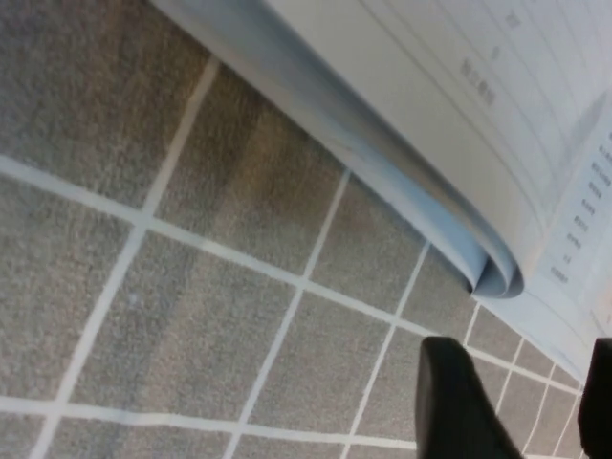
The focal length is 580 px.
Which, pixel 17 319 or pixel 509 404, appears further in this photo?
pixel 509 404

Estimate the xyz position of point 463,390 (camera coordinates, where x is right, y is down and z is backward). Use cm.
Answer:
(2.5, 2.4, -8.9)

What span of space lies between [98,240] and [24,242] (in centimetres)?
1.3

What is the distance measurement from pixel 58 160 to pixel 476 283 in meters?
0.159

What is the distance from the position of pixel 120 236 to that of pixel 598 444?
0.099 meters

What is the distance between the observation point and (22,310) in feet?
0.332

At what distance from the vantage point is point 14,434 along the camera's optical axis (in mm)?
105

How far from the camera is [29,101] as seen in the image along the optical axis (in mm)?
94

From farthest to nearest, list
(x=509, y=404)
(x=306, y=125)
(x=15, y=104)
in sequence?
(x=509, y=404), (x=306, y=125), (x=15, y=104)

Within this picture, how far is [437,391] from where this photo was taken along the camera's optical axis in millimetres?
89

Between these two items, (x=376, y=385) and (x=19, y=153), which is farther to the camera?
(x=376, y=385)

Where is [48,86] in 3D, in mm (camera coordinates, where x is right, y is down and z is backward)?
(-42, -25, -96)

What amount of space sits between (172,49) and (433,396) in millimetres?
77

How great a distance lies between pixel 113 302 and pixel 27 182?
0.028 meters

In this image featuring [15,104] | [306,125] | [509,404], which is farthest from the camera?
[509,404]

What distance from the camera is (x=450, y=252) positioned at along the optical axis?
19.3 centimetres

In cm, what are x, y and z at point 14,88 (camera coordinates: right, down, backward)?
(-4.6, -2.4, -9.3)

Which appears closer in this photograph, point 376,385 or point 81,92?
point 81,92

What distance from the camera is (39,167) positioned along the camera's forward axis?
98 mm

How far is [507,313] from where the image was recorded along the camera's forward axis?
0.757ft

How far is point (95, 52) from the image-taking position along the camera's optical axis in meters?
0.100

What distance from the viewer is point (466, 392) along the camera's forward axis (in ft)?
0.291
